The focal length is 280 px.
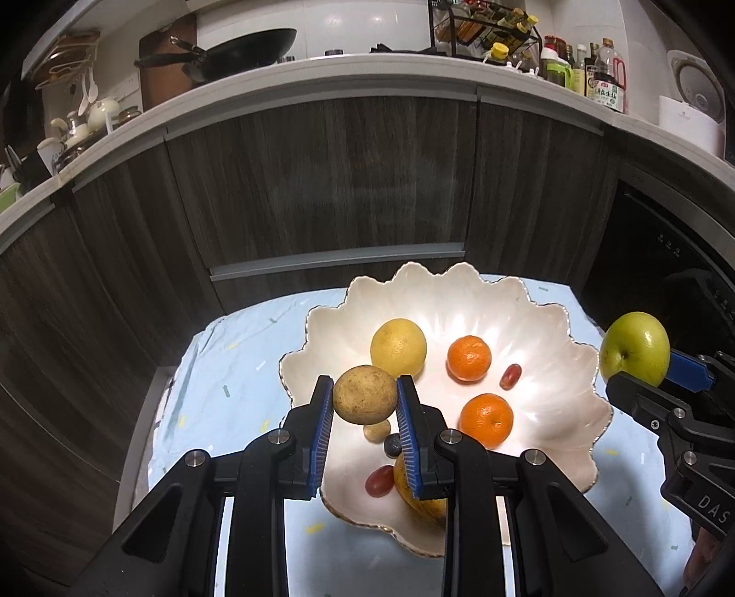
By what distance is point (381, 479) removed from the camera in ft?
0.588

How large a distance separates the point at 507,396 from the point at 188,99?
0.632 m

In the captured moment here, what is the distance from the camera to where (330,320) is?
27.2 centimetres

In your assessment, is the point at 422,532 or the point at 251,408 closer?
the point at 422,532

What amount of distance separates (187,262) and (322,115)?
42.8cm

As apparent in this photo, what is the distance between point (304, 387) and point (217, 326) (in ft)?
0.654

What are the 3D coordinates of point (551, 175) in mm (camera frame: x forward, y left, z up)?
(463, -407, 299)

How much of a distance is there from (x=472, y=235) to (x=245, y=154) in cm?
48.6

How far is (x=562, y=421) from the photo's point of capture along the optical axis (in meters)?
0.198

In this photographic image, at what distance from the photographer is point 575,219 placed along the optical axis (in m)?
0.533

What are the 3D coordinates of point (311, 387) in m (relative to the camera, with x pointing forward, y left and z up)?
(0.230, 0.044, -0.063)

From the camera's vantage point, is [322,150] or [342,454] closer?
[342,454]

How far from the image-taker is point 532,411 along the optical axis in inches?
8.99

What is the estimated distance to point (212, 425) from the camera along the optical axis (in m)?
0.239

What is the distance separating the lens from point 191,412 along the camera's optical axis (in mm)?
248

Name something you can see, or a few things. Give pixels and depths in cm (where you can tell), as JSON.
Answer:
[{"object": "dark appliance", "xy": [665, 256]}, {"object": "white scalloped bowl", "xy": [542, 321], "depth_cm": 25.6}, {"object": "round brown fruit", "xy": [364, 393], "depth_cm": 10.5}, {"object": "yellow lemon", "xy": [398, 346], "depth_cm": 24.3}, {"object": "light blue cloth", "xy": [239, 367], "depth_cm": 29.6}, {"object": "pan", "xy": [239, 50]}]

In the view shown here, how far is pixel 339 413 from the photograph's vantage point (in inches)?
4.33
